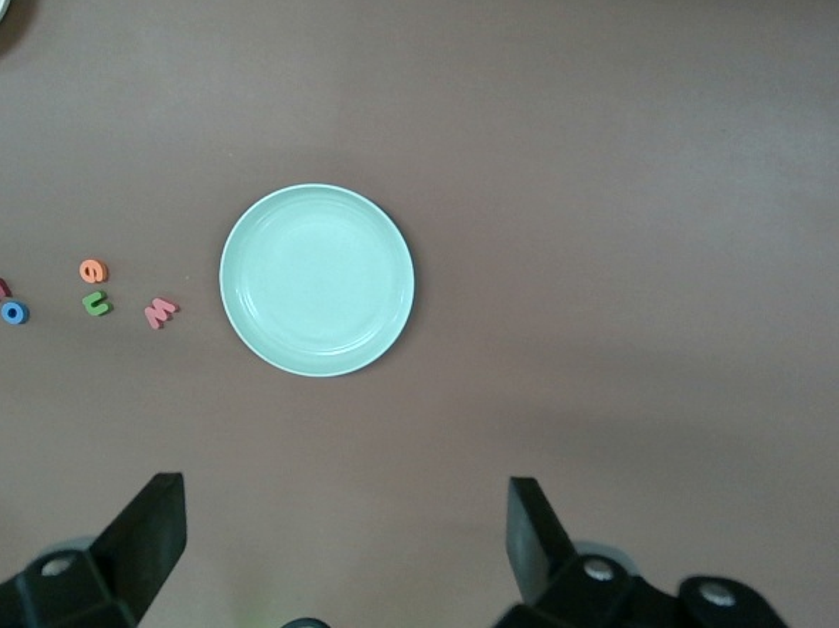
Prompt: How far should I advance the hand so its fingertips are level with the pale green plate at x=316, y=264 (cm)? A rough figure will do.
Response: 42 centimetres.

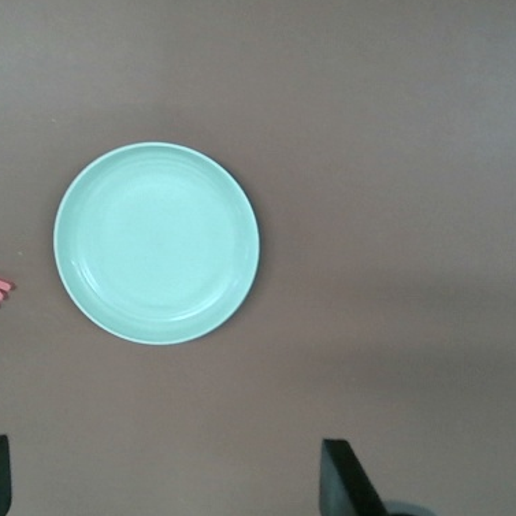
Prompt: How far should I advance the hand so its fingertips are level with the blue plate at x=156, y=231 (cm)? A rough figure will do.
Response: 37 centimetres.

